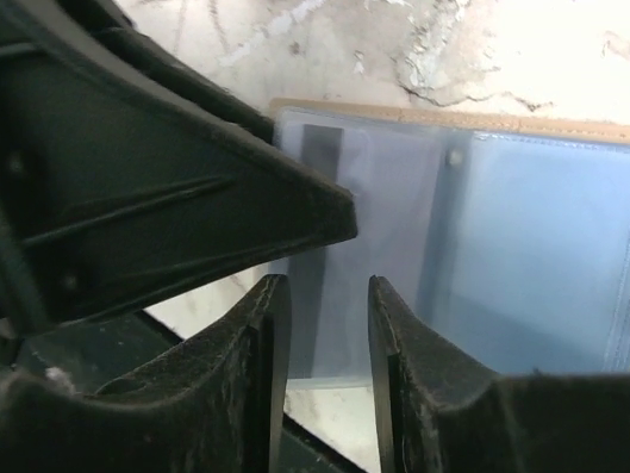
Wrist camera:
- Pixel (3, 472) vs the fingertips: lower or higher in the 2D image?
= lower
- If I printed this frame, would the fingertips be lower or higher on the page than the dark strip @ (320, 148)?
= lower
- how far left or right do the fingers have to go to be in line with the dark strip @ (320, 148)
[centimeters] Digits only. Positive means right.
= -0.2
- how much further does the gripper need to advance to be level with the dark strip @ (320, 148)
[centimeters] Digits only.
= 3.6
